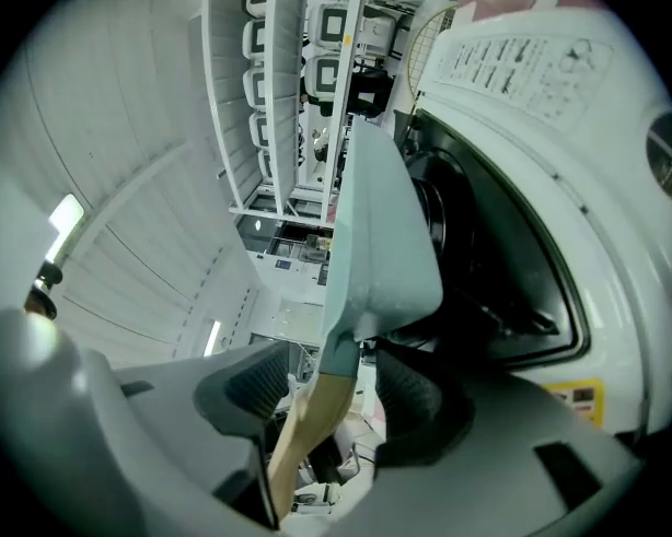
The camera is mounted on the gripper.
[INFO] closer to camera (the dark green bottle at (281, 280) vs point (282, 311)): Can't see any dark green bottle
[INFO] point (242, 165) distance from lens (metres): 1.29
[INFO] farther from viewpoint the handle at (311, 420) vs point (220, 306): point (220, 306)
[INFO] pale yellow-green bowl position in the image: No pale yellow-green bowl in view
